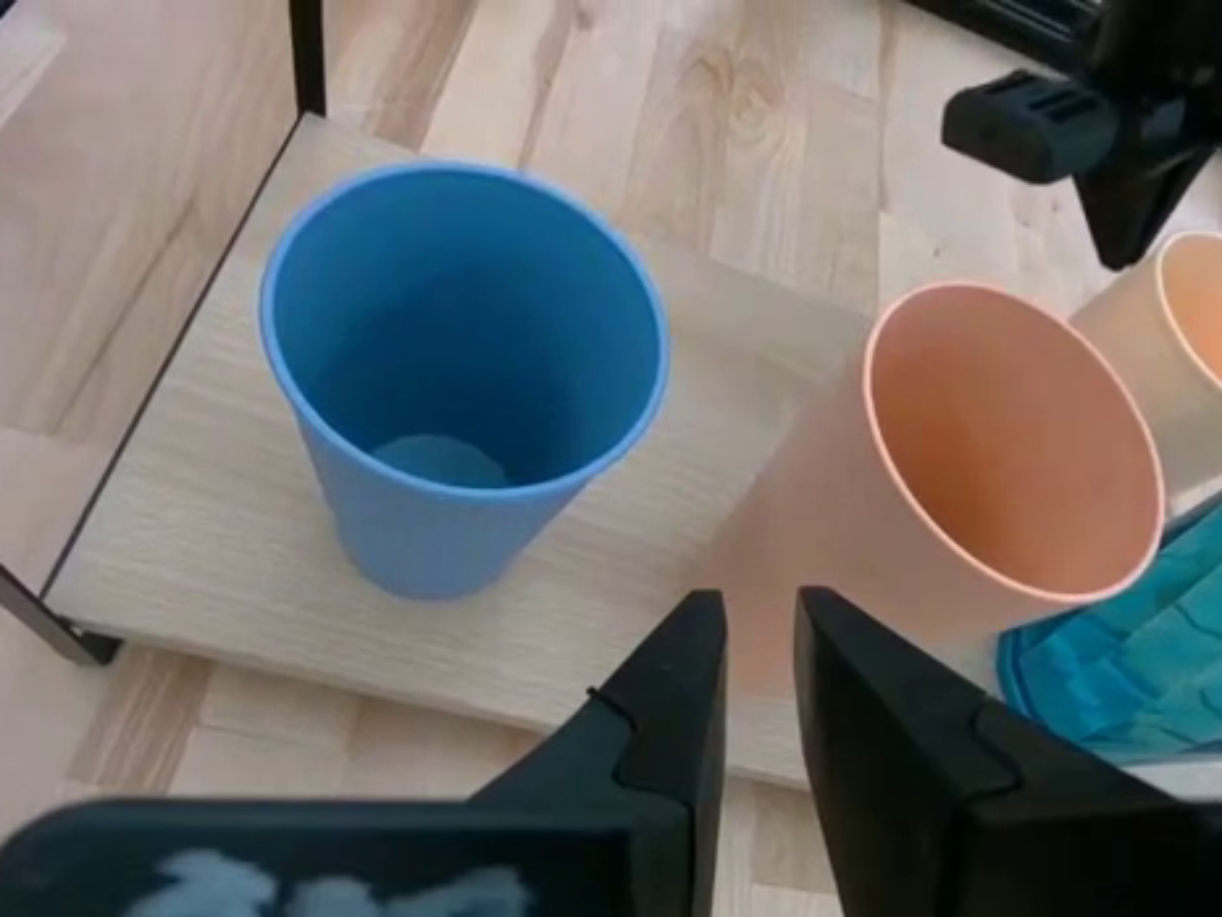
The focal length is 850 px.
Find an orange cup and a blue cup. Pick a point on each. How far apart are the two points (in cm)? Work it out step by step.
Orange cup: pixel (952, 497), depth ≈ 23.6 cm
Blue cup: pixel (463, 316), depth ≈ 22.4 cm
Difference across the image ≈ 14.1 cm
Depth difference = 23.6 - 22.4 = 1.2 cm
Total distance = √(difference across the image² + depth difference²) = √(14.1² + 1.2²) = 14.2 cm
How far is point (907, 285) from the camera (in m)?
0.45
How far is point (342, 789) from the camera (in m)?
0.26
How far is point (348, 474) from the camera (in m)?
0.16
